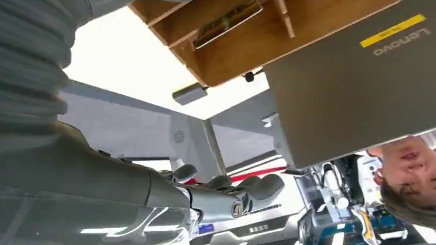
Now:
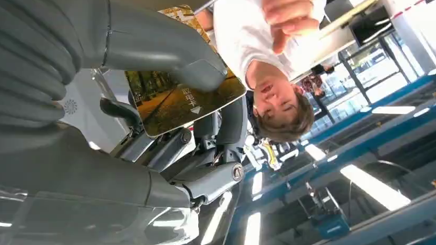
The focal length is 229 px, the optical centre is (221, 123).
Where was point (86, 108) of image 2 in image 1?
[191, 140]
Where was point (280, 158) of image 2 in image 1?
[379, 234]
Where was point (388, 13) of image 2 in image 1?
out of view
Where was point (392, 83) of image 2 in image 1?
out of view
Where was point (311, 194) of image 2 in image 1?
out of view
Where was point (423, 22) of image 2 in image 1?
out of view
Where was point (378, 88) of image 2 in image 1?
out of view
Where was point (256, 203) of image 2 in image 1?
out of view
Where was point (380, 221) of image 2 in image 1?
out of view
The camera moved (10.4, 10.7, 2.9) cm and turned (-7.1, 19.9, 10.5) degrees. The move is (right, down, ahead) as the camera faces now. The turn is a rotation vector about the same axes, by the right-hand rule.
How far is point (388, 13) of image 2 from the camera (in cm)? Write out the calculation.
In image 1: out of view, so can't triangulate
Depth by eye ≈ 242.4 cm
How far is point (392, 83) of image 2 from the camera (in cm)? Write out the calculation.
In image 1: out of view, so can't triangulate
Depth by eye ≈ 435.9 cm
